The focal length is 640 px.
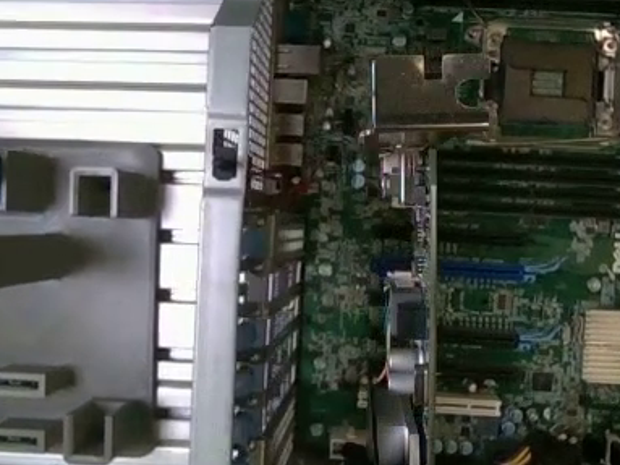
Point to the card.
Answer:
(408,318)

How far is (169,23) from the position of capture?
1.404 ft

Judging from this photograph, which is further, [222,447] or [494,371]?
[494,371]

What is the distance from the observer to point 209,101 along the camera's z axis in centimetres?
25.0

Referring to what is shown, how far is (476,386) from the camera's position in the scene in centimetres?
38.5

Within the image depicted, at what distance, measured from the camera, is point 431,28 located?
38.8 centimetres

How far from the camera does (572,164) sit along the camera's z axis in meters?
0.378

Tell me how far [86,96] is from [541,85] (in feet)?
0.969

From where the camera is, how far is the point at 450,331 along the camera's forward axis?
1.269 feet

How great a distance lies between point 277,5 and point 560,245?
0.721ft

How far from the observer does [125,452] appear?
408 millimetres

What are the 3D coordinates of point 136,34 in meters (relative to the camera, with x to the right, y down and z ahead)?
(-0.114, -0.131, 0.431)

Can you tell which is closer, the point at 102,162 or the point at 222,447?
the point at 222,447

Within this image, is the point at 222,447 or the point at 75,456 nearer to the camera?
the point at 222,447

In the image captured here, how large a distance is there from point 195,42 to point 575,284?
0.288 metres

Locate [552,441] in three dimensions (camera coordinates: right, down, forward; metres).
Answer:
(0.143, 0.123, 0.365)

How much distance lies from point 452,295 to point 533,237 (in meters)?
0.061

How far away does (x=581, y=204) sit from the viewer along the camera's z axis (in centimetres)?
37.7
